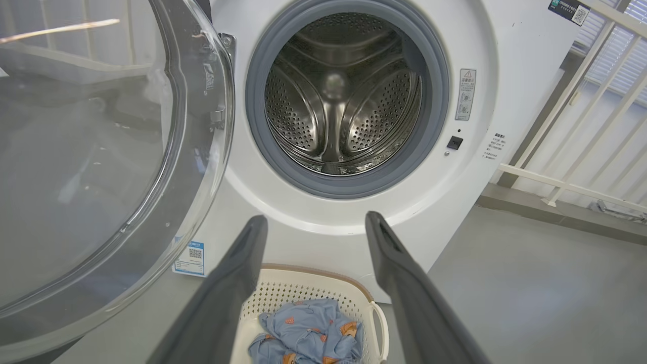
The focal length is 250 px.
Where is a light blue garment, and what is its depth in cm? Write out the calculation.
Location: (313, 330)
Opposite edges: (267, 331), (362, 331)
Apparent size = 362 - 267 = 95 px
Real size ≈ 18.0 cm
Distance = focal length · real size / apparent size = 250 · 18.0 / 95 = 47.4 cm
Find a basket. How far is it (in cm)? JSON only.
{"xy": [288, 283], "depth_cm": 51.4}
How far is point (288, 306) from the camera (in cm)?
51.0
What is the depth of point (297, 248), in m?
0.512
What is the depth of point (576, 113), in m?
1.206
